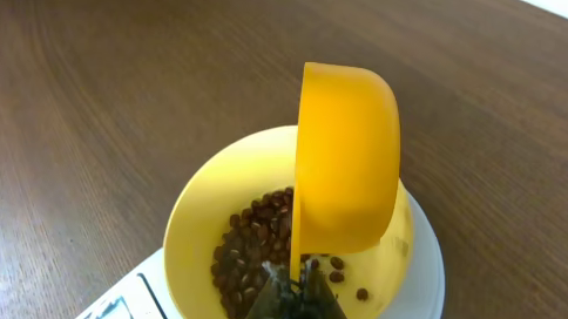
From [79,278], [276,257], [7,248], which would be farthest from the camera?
[7,248]

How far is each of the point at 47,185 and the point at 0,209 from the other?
41mm

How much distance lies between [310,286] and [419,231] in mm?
151

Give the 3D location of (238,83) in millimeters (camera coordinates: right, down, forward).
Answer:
(-44, -74, 372)

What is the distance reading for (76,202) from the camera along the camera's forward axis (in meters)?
0.324

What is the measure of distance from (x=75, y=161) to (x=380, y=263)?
288 millimetres

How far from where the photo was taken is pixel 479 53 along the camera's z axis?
338mm

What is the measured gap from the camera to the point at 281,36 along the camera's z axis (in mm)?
402

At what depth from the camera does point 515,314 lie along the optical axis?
215 mm

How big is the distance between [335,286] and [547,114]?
0.734 ft

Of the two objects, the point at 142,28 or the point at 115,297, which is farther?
the point at 142,28

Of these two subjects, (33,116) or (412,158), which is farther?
(33,116)

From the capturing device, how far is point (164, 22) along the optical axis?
0.458 meters

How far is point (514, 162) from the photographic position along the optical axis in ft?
0.885

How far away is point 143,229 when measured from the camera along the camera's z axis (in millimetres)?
296

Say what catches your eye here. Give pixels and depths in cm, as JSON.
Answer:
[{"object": "dark red-brown beans", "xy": [252, 248], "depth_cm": 21.5}, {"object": "small yellow scoop", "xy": [347, 160], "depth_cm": 9.6}, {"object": "pale-yellow bowl", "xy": [194, 212], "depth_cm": 20.8}]

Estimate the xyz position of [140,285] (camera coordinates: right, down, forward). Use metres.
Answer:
(-0.091, 0.080, 0.247)

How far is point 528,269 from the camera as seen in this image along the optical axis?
0.228 meters
